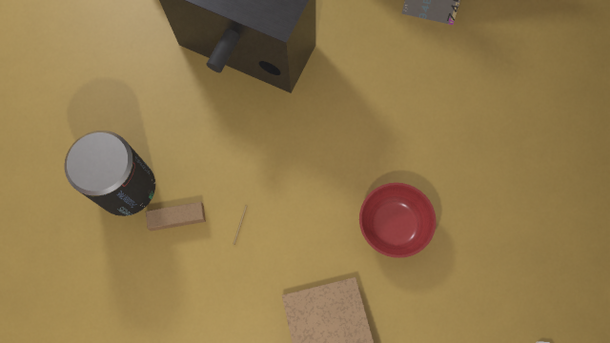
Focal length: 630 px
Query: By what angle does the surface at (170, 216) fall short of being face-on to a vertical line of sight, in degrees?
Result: 0°
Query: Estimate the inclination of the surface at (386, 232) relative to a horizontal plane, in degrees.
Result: 1°
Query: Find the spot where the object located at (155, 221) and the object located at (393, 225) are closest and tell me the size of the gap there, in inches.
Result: 7.3 inches
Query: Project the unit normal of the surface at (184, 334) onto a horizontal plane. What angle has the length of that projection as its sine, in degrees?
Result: 0°
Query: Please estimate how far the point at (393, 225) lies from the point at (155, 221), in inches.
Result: 11.2 inches
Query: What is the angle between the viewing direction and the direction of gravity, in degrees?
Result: 16°
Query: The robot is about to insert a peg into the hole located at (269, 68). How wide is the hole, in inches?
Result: 1.2 inches
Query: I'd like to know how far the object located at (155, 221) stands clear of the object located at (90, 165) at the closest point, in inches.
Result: 0.3 inches
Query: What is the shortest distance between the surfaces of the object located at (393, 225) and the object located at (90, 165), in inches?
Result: 9.9 inches
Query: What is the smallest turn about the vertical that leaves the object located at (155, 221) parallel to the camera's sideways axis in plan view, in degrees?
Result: 10°
